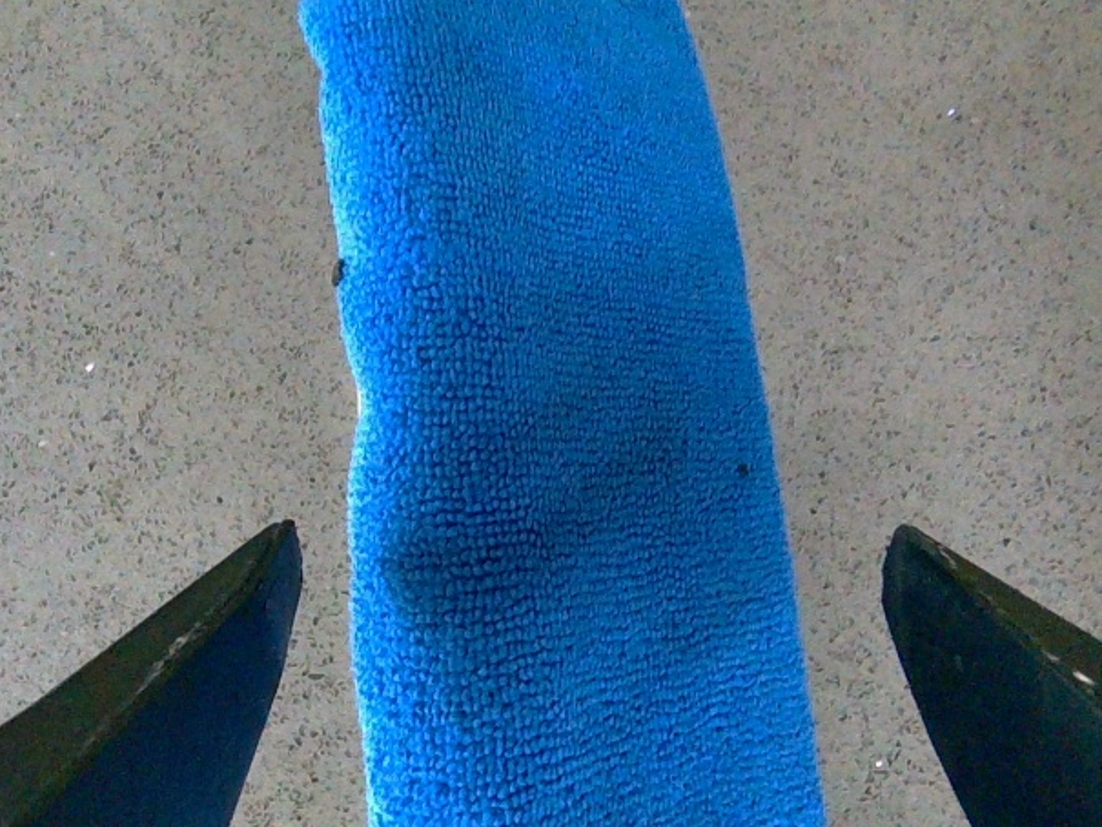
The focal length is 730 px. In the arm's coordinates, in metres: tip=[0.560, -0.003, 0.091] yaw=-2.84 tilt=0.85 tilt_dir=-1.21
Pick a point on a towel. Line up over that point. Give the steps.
Towel: at (578, 649)
Where the gripper would land: (578, 567)
Gap right in the image ~ -0.001 m
Gap up in the image ~ -0.012 m
Image right, in the arm's axes = (cos(yaw), sin(yaw)) = (cos(-2.84), sin(-2.84)) = (-0.955, -0.297)
Image up, in the arm's axes = (-sin(yaw), cos(yaw)) = (0.297, -0.955)
Move = gap right * image right + gap up * image up = -0.001 * (-0.955, -0.297) + (-0.012) * (0.297, -0.955) = (-0.003, 0.012) m
Target = tip + move = (0.560, -0.003) + (-0.003, 0.012) = (0.557, 0.009) m
Distance to move = sqrt((-0.003)**2 + 0.012**2) = 0.012 m
Already lined up (within 0.02 m)? 0.012 < 0.02, so yes
